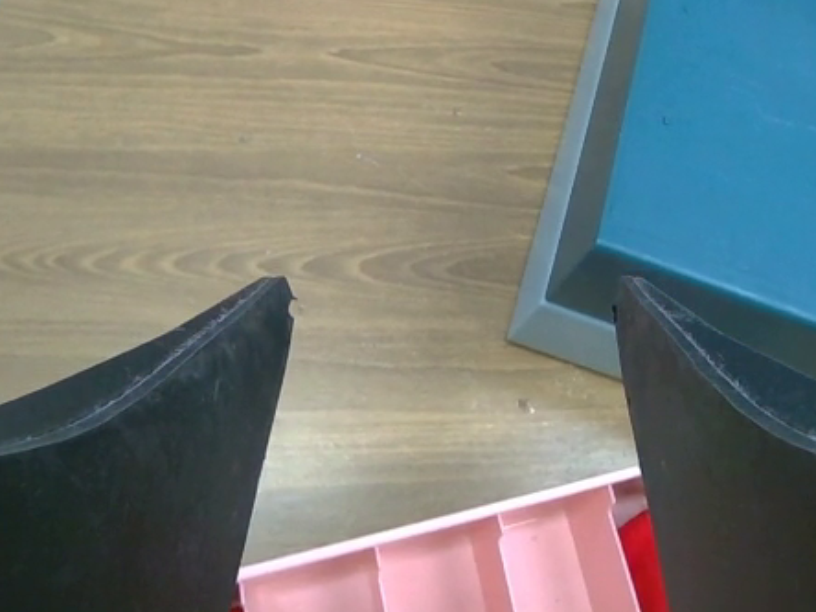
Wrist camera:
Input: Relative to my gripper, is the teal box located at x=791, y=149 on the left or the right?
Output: From what I can see, right.
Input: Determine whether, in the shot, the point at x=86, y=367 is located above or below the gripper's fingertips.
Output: In the shot, the point at x=86, y=367 is below the gripper's fingertips.
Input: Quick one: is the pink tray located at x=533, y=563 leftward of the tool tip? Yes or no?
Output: no
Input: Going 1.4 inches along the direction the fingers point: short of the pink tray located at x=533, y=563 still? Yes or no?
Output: no
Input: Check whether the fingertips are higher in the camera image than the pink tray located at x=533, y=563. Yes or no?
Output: Yes.
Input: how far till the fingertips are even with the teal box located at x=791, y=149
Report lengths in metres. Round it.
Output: 0.18 metres.
